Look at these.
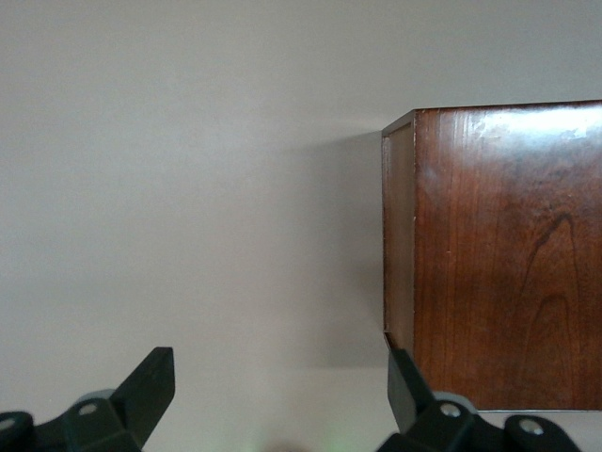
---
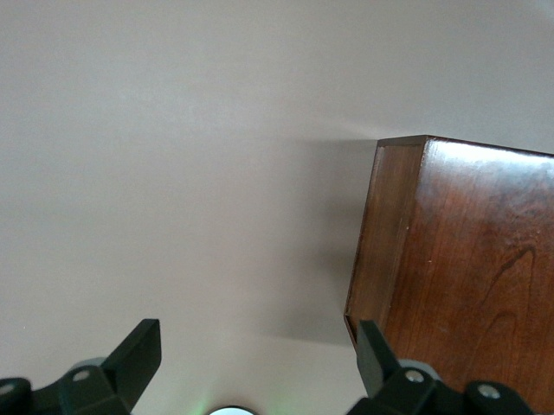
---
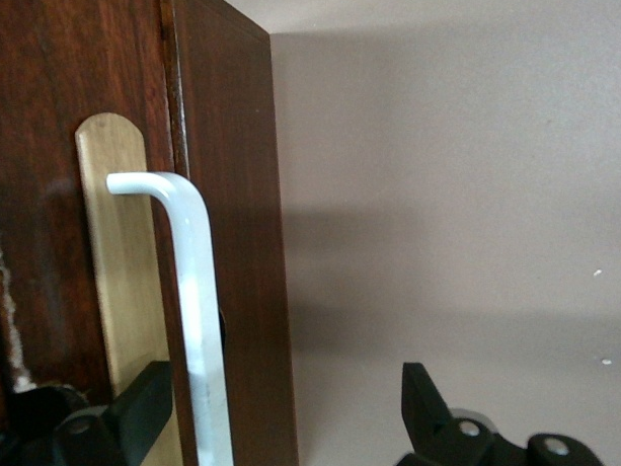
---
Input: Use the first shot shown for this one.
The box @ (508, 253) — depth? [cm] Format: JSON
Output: {"value_cm": 39.1}
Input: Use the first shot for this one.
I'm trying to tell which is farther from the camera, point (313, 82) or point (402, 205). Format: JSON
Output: {"value": "point (313, 82)"}
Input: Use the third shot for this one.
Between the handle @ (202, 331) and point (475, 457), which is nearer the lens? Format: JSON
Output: {"value": "point (475, 457)"}
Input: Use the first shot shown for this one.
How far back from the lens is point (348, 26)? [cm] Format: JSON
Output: {"value_cm": 56.2}
